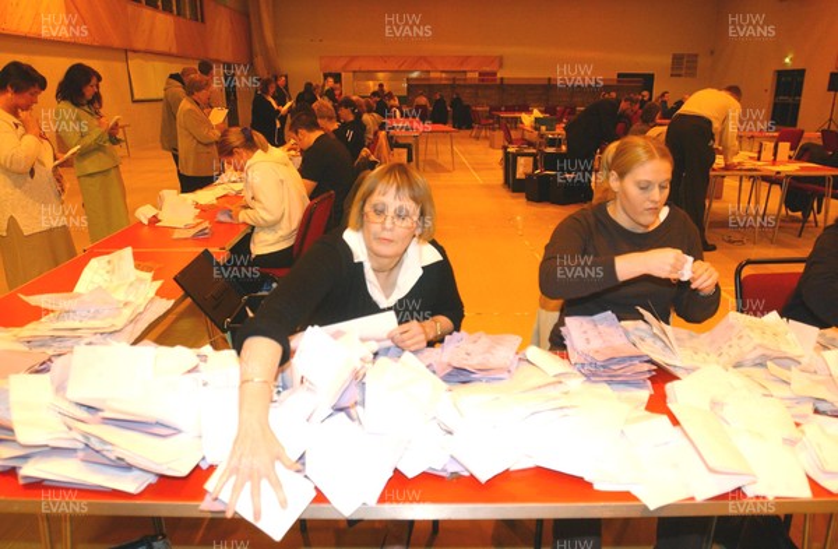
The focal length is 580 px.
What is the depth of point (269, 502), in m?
1.137
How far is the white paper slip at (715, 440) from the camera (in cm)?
124.7
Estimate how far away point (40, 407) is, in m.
1.251
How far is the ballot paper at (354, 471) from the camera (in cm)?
120.3
